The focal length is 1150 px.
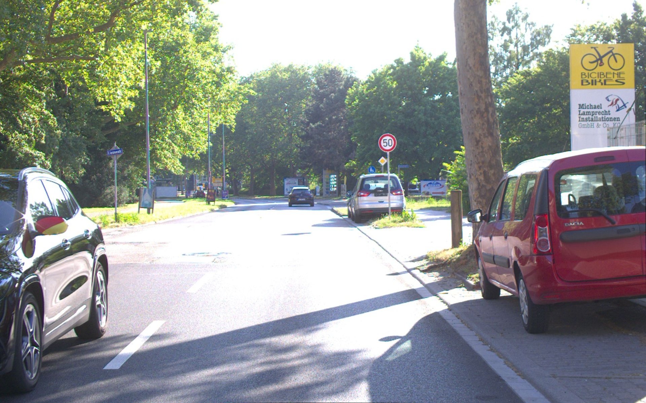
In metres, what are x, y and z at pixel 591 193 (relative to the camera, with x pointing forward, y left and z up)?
(10.08, -2.37, 0.03)

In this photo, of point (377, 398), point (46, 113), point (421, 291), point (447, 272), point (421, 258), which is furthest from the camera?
point (46, 113)

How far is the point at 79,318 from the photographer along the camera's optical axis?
9572 millimetres

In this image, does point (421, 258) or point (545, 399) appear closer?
point (545, 399)

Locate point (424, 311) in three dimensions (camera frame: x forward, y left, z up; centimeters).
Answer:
(1285, -116, -126)

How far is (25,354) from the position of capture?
7.87 metres

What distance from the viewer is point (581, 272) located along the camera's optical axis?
10.0m

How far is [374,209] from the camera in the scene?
1583 inches

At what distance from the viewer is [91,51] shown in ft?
172

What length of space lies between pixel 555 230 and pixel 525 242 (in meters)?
0.65

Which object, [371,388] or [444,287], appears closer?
[371,388]

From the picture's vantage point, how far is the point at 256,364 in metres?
9.14

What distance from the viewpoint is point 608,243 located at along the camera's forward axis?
32.9ft

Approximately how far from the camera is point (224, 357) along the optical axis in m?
9.50

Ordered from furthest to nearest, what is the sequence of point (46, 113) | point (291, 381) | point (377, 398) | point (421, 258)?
point (46, 113) > point (421, 258) > point (291, 381) > point (377, 398)

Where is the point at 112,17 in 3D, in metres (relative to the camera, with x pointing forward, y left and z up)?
(44.12, 7.98, 6.84)

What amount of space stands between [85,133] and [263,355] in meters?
58.4

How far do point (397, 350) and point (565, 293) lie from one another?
60.7 inches

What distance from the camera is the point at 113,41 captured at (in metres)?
50.7

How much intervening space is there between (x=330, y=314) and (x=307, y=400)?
4.82 meters

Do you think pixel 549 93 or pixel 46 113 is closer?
pixel 46 113

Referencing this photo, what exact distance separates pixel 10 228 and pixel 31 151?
144 feet

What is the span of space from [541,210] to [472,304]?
3252 mm
